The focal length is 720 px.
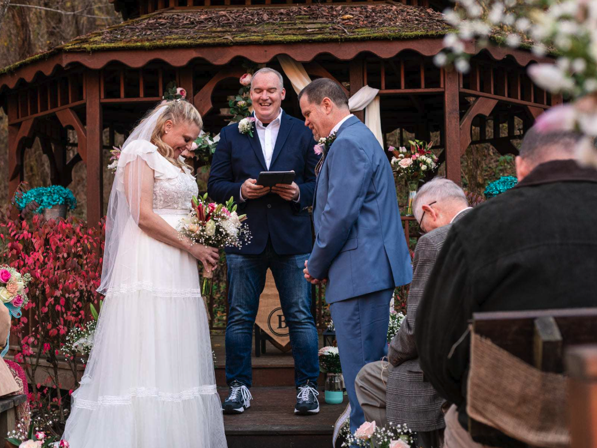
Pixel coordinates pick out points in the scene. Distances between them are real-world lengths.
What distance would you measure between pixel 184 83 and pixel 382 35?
7.11 feet

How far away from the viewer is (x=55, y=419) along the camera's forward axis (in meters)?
6.07

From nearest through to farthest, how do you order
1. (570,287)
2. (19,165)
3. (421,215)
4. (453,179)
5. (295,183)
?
(570,287) → (421,215) → (295,183) → (453,179) → (19,165)

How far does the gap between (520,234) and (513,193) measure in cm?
20

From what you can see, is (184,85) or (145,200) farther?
(184,85)

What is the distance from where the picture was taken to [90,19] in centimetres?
1590

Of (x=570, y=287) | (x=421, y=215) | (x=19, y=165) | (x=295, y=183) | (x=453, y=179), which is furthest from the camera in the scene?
(x=19, y=165)

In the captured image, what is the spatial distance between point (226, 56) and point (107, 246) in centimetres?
296

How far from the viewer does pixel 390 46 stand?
23.6ft

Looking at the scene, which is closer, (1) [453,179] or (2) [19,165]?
(1) [453,179]

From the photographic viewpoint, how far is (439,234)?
370cm

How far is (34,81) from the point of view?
27.5 ft

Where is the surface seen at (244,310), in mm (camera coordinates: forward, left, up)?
(5497, 416, -660)

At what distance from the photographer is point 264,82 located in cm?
571

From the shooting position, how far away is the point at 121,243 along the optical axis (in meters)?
4.85

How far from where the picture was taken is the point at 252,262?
5.55 m

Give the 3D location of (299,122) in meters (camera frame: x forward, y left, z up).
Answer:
(5.94, -0.01, 0.84)

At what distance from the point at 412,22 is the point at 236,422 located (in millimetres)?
4747

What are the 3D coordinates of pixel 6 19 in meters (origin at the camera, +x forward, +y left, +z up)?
(14.72, 5.99, 4.18)

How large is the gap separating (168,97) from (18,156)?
2.48m

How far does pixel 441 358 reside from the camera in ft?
8.29

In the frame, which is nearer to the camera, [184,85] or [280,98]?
[280,98]

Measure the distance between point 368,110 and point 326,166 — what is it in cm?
338
